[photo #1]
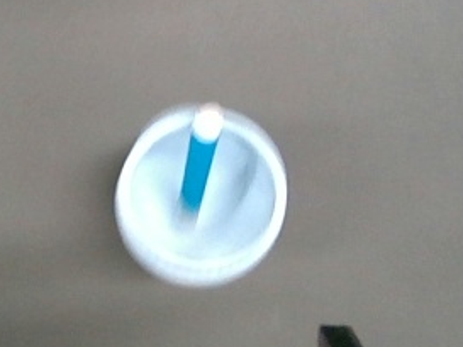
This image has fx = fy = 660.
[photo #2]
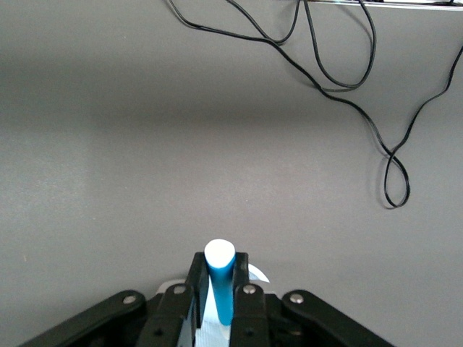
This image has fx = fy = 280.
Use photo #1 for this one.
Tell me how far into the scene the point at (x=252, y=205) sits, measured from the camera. 427mm
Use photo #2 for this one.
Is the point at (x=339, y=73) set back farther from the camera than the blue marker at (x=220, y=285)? yes
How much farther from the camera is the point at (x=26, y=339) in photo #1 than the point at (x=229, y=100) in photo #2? 85mm
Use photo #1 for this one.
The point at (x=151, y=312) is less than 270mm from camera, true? no
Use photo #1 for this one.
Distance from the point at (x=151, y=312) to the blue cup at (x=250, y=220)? 110mm
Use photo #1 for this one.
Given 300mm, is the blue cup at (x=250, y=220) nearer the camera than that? no
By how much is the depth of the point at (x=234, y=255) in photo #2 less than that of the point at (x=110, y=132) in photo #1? 302mm
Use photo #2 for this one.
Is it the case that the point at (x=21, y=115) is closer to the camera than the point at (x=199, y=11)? yes
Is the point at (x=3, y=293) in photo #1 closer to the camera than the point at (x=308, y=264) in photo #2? no
